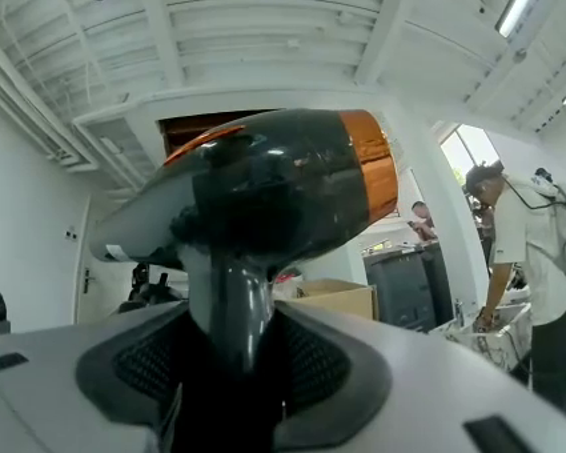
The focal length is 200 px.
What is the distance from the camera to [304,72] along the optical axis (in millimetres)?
1544

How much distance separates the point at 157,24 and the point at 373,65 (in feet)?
5.592

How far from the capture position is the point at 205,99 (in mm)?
1348

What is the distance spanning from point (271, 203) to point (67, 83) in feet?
7.583

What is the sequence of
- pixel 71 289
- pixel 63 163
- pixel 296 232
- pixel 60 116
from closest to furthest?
1. pixel 296 232
2. pixel 60 116
3. pixel 63 163
4. pixel 71 289

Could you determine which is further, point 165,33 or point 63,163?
point 63,163

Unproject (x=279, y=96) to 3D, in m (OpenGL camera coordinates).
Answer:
(0.011, 1.079, -1.503)

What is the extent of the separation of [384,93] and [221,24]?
1.566 meters

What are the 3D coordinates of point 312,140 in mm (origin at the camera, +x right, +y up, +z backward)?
(15, 40, -92)

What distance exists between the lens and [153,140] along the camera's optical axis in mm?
1601

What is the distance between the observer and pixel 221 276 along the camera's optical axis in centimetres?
8.9

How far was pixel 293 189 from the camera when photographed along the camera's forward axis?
87 millimetres

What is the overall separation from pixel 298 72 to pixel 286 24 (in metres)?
0.456

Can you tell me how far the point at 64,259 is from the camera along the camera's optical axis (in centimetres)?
142.6

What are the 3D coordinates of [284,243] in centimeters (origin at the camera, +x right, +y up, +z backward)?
(0.1, -0.7, -9.2)

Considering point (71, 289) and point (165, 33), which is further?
point (71, 289)

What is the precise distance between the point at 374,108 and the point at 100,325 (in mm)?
2357

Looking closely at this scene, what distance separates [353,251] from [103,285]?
314.5 cm

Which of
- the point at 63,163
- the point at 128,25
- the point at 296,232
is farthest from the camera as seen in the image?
the point at 63,163

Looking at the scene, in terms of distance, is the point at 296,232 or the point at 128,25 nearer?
the point at 296,232

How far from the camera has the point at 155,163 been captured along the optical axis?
6.264 feet

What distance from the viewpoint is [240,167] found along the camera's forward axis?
8.8cm

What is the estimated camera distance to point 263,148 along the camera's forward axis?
3.58 inches
